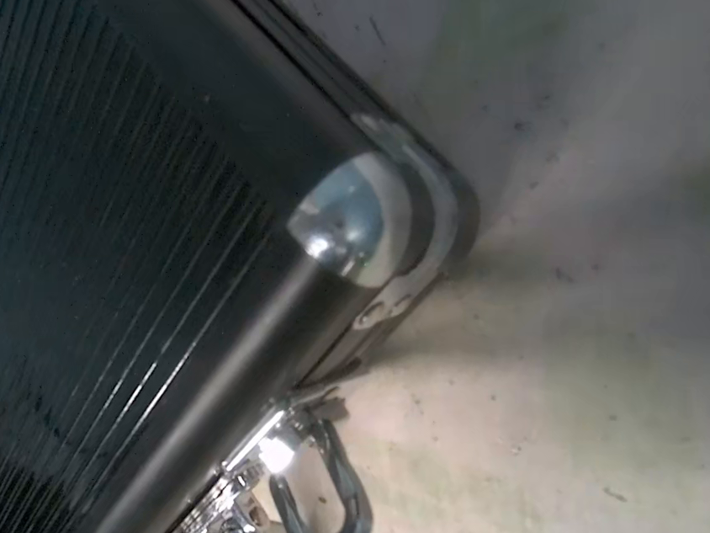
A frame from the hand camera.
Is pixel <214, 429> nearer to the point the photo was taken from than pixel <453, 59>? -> yes
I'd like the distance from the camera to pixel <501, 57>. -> Roughly 15.2 centimeters.
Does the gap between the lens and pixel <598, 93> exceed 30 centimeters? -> no
